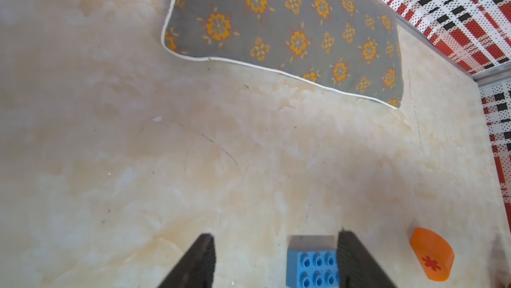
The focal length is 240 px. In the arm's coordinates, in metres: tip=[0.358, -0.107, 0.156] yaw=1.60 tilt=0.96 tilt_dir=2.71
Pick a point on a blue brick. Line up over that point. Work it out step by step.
Blue brick: pixel (312, 264)
Spot straight below the gripper: (186, 223)
Gap right in the picture: about 0.125 m
Gap up in the picture: about -0.039 m
Picture right, in the arm's axes = (cos(yaw), sin(yaw)) = (cos(1.60), sin(1.60)) = (-0.029, 1.000)
Picture up, in the arm's axes = (-sin(yaw), cos(yaw)) = (-1.000, -0.029)
Move = gap right * picture right + gap up * picture up = 0.125 * (-0.029, 1.000) + (-0.039) * (-1.000, -0.029) = (0.035, 0.126) m
Goal = tip + move = (0.358, -0.107) + (0.035, 0.126) = (0.393, 0.019) m
Length of the move = sqrt(0.035^2 + 0.126^2) = 0.131 m
Lined up before moving (within 0.02 m)? 0.131 >= 0.02, so no
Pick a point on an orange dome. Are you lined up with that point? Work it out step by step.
Orange dome: pixel (432, 254)
Spot straight below the gripper: (186, 223)
Gap right in the picture: about 0.343 m
Gap up in the picture: about -0.049 m
Picture right, in the arm's axes = (cos(yaw), sin(yaw)) = (cos(1.60), sin(1.60)) = (-0.029, 1.000)
Picture up, in the arm's axes = (-sin(yaw), cos(yaw)) = (-1.000, -0.029)
Move = gap right * picture right + gap up * picture up = 0.343 * (-0.029, 1.000) + (-0.049) * (-1.000, -0.029) = (0.039, 0.344) m
Goal = tip + move = (0.358, -0.107) + (0.039, 0.344) = (0.397, 0.237) m
Length of the move = sqrt(0.039^2 + 0.344^2) = 0.346 m
Lined up (within 0.02 m)? 0.346 >= 0.02, so no
